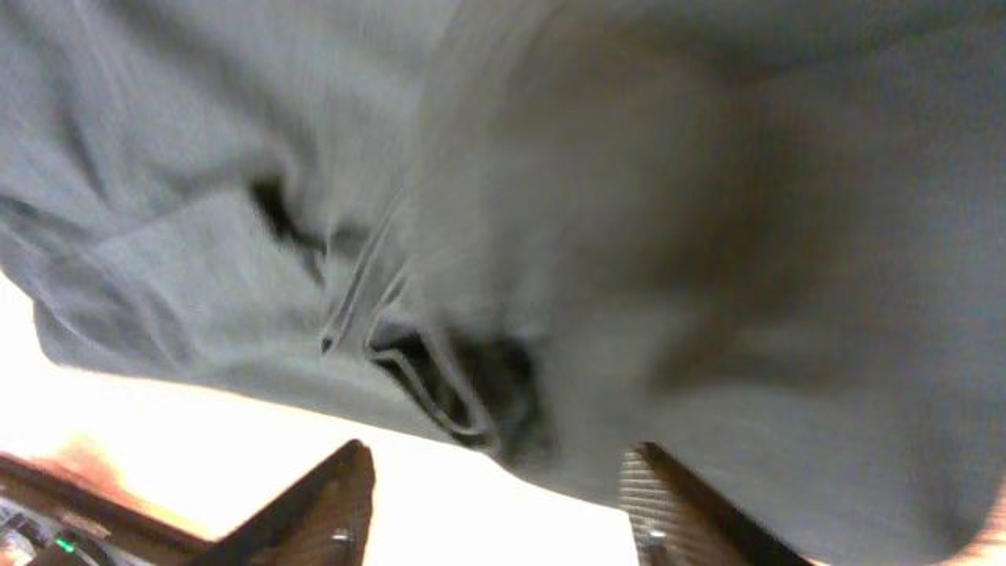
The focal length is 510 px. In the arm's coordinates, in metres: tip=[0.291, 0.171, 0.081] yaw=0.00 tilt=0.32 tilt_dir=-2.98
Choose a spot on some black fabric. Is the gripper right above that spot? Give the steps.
Black fabric: at (554, 230)
Spot straight below the gripper: (580, 272)
Offset right in the image ≈ -0.010 m
Offset up in the image ≈ 0.014 m
Image right, in the arm's axes = (cos(yaw), sin(yaw)) = (cos(0.00), sin(0.00)) = (1.000, 0.000)
Image up, in the arm's axes = (-sin(yaw), cos(yaw)) = (0.000, 1.000)
Move = offset right × image right + offset up × image up = -0.010 × (1.000, 0.000) + 0.014 × (0.000, 1.000) = (-0.010, 0.014) m
Target = tip + move = (0.291, 0.171) + (-0.010, 0.014) = (0.281, 0.185) m
Distance to move = √((-0.010)² + 0.014²) = 0.017 m
Lined up (within 0.02 m)? 0.017 < 0.02, so yes
